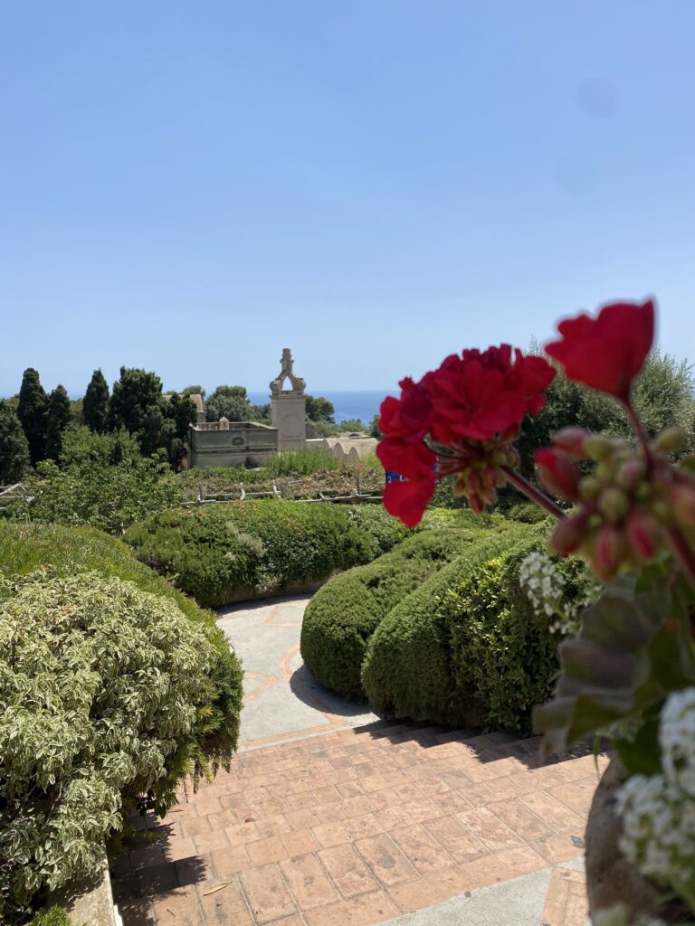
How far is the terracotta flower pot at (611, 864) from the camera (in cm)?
85.1
